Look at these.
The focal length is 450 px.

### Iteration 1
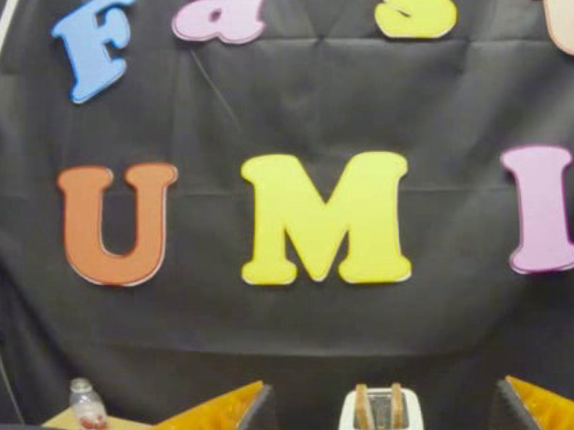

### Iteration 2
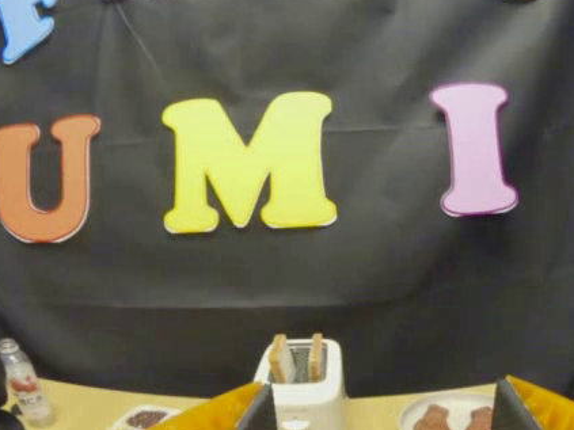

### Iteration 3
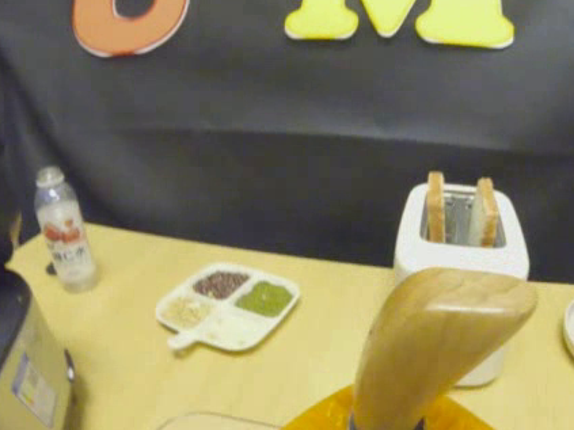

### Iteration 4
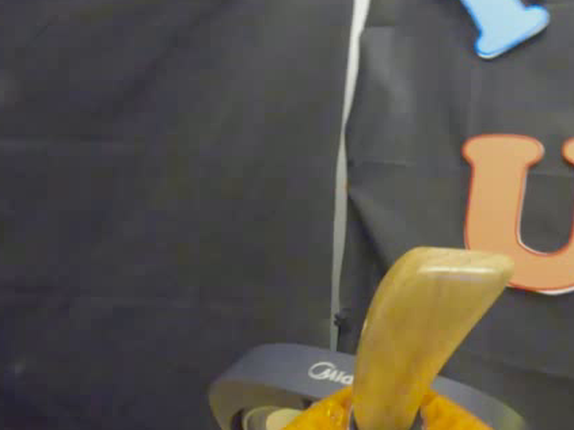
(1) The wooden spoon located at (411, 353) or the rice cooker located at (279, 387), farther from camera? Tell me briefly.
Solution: It would be the rice cooker.
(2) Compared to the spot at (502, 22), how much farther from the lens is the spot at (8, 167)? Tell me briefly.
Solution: Estimated 200 millimeters.
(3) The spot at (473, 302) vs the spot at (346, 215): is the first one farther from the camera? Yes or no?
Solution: No
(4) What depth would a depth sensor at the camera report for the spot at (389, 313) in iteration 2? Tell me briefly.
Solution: Close to 861 millimeters.
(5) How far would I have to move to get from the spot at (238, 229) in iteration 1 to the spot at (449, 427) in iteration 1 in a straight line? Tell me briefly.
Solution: It's about 686 millimeters.
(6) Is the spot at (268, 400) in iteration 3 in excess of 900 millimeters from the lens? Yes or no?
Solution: No
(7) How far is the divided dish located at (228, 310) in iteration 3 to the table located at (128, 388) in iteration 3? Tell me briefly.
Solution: approx 175 millimeters
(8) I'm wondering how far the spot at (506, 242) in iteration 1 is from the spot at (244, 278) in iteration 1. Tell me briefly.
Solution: roughly 570 millimeters
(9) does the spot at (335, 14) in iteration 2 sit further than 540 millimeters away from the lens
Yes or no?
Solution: Yes
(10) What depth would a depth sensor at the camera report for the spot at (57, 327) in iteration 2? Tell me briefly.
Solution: The depth is 906 millimeters.
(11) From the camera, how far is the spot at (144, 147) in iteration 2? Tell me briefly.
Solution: Depth: 905 millimeters.
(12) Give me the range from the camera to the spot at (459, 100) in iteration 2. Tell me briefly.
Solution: Looks like 853 millimeters.
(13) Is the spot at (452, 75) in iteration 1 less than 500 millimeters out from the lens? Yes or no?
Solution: No
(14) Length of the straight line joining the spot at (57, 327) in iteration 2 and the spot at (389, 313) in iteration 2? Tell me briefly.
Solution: About 768 millimeters, straight-line.
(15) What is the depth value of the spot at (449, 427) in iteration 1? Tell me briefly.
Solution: Roughly 818 millimeters.
